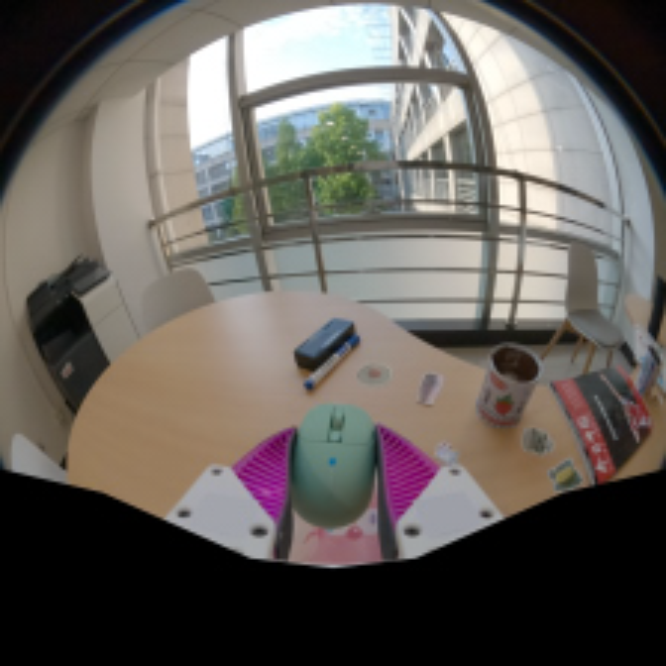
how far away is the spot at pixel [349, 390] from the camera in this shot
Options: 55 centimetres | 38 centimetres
38 centimetres
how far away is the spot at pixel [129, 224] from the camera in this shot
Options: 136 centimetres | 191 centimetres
136 centimetres
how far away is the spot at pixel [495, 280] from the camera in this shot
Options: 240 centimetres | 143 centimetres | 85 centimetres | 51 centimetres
143 centimetres
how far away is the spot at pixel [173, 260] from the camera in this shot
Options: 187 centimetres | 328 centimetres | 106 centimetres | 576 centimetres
187 centimetres
